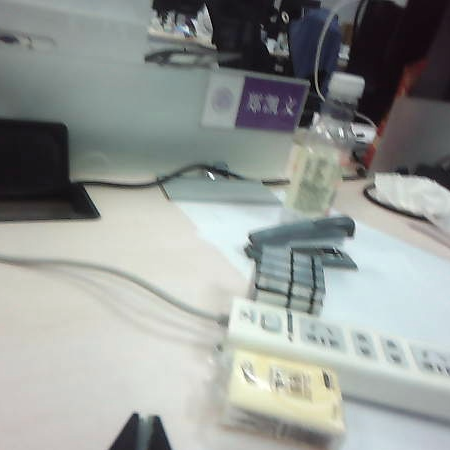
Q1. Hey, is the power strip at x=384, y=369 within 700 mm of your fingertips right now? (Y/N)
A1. Y.

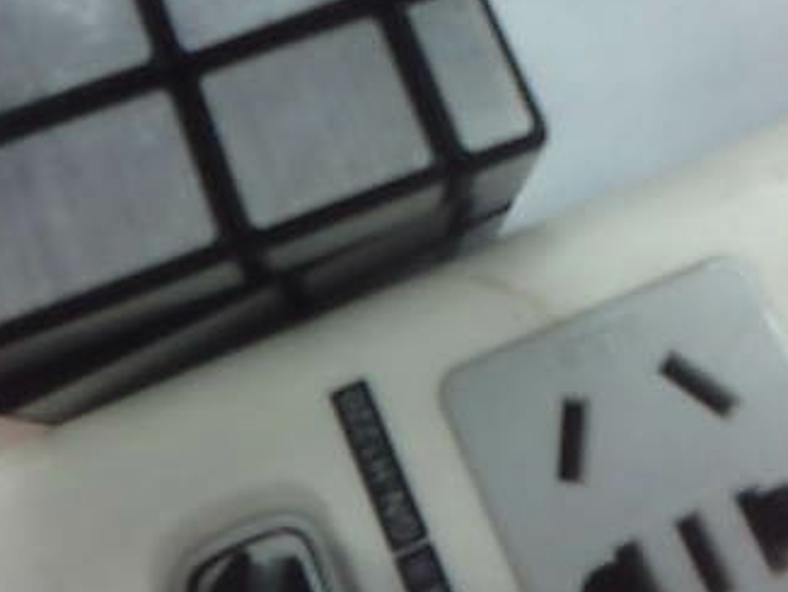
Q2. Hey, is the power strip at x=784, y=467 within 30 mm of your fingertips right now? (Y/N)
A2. N.

